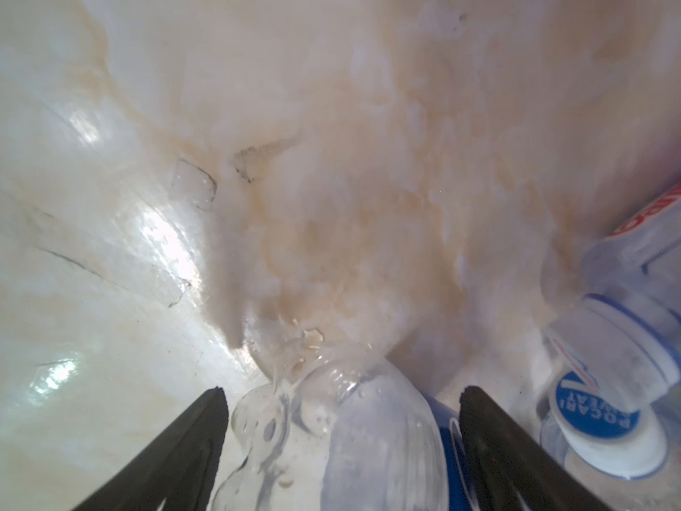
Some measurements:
In terms of distance to the camera, between the spot at [153, 35] and the spot at [613, 177] the larger belongs to the spot at [613, 177].
The spot at [371, 98] is at a depth of 3.2 inches.
Of the spot at [115, 308] and the spot at [136, 420], the one nearer the lens is the spot at [115, 308].
